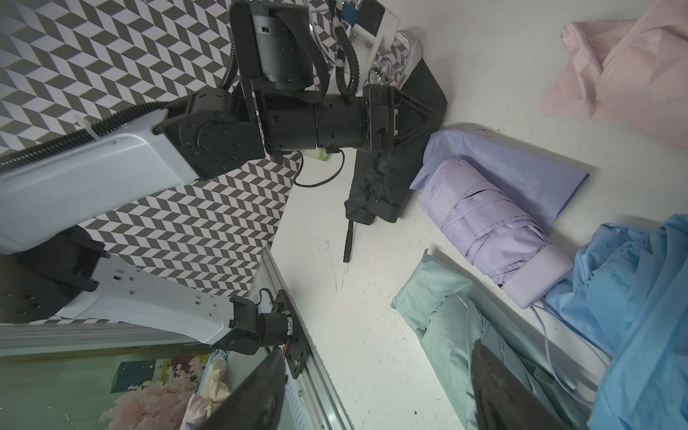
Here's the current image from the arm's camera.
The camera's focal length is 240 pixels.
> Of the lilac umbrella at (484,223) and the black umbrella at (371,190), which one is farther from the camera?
The black umbrella.
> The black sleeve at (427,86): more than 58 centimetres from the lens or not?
No.
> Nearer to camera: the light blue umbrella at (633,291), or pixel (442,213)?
The light blue umbrella at (633,291).
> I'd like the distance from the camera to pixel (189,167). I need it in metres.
0.229 metres.
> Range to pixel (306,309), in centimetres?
48.1 centimetres.
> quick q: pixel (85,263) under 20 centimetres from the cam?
No.
